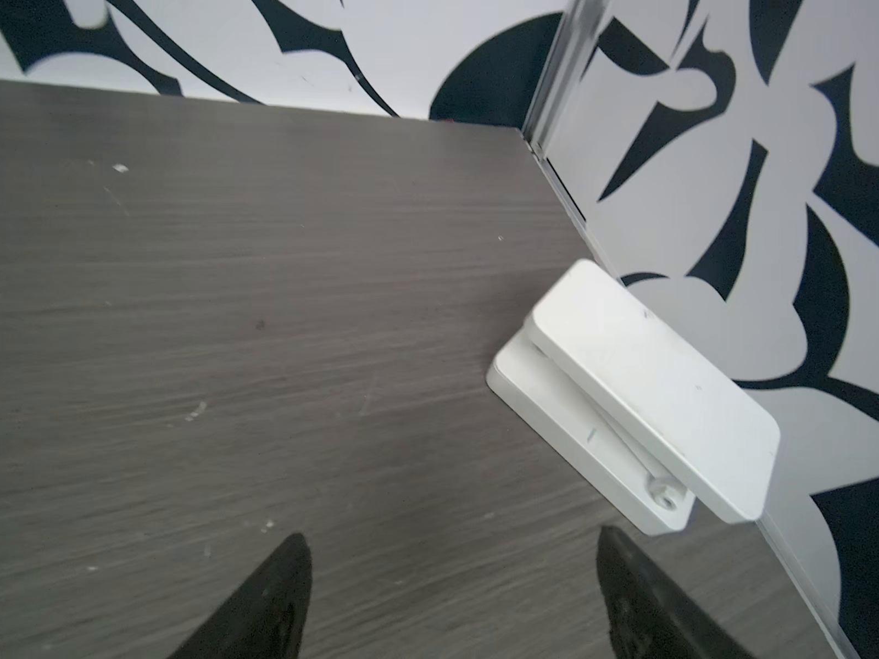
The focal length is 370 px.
Relative to the gripper, the white hinged box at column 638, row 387 is on the right.
Along the camera's viewing axis, the white hinged box is 190 millimetres out.
